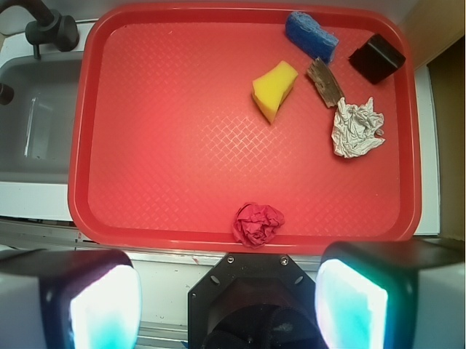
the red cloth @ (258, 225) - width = 2 in
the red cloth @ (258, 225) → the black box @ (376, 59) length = 9 in
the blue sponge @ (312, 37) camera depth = 11 in
